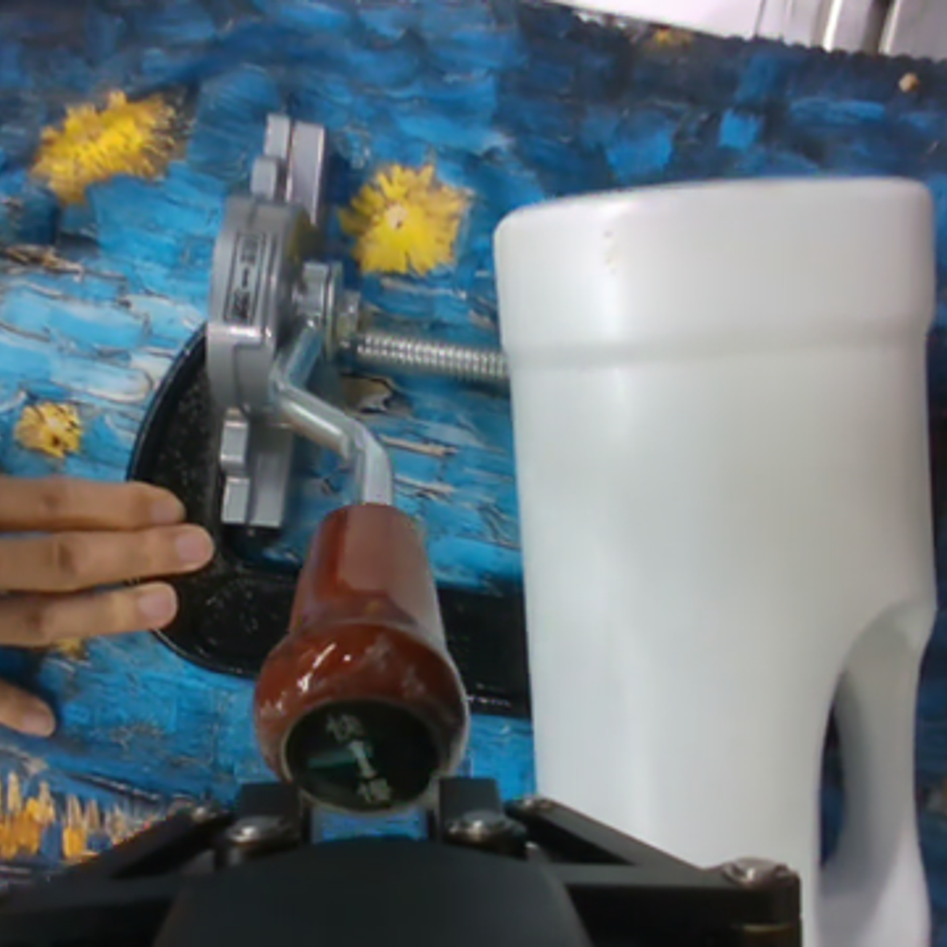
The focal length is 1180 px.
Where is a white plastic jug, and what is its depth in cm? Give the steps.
Location: (729, 527)
Edge pixels: (524, 565), (932, 562)
Span in pixels = √((932 − 524)² + (565 − 562)²) = 408 px
Actual span ≈ 12.0 cm
Distance = focal length × actual span ÷ span in pixels = 1180 × 12.0 ÷ 408 = 34.7 cm
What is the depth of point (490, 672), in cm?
43.9
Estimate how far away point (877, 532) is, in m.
0.338
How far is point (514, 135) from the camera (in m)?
0.451
